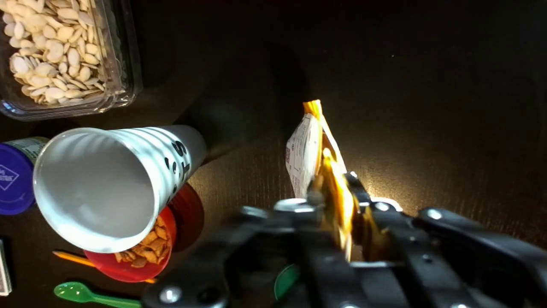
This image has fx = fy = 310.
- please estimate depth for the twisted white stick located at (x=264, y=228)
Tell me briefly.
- This photo doesn't show any twisted white stick.
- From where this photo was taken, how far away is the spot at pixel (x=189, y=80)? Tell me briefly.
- Measured from the camera, the spot at pixel (x=189, y=80) is 15.2in away.
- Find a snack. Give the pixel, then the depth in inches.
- (x=340, y=199), 5.9in
